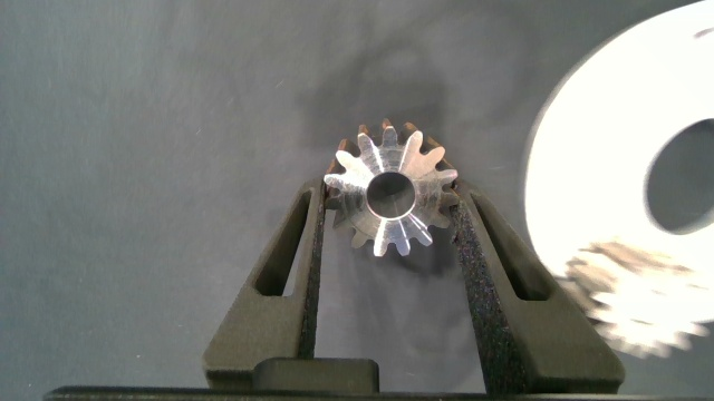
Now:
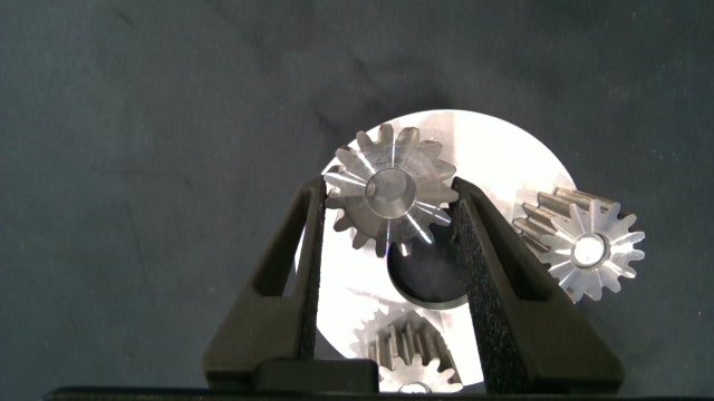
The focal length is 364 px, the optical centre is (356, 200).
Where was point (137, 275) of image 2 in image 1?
[347, 83]
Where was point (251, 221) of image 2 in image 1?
[512, 64]
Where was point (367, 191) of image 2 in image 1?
moved
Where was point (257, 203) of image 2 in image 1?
[528, 45]
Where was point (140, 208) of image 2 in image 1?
[389, 0]
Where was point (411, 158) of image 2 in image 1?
moved
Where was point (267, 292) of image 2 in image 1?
on the gripper
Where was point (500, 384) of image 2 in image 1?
on the gripper
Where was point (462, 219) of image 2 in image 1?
on the gripper
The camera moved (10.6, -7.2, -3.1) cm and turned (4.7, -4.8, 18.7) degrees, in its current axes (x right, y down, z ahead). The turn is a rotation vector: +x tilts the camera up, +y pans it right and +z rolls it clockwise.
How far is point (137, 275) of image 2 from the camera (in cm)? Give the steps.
Match in image 1: (347, 83)
Lens distortion: small
Without the rotation = (347, 83) rotated by (-4.7, 4.8, -18.7) degrees = (345, 119)
Shift in x = 345 - 137 = 208 px
Pixels from centre = 345 - 356 = -11 px
Depth = (focal length × move right - pixels from centre × move ahead) / shift = (364 × 10.6 - (-11) × (-3.1)) / 208 = (3858.4 - 34.1) / 208 = 3824.3 / 208 = 18.4 cm
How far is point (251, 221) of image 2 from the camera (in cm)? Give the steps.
Match in image 1: (512, 64)
Lens distortion: small
Without the rotation = (512, 64) rotated by (-4.7, 4.8, -18.7) degrees = (495, 45)
Shift in x = 495 - 251 = 244 px
Pixels from centre = 495 - 356 = 139 px
Depth = (focal length × move right - pixels from centre × move ahead) / shift = (364 × 10.6 - 139 × (-3.1)) / 244 = (3858.4 - (-430.9)) / 244 = 4289.3 / 244 = 17.6 cm
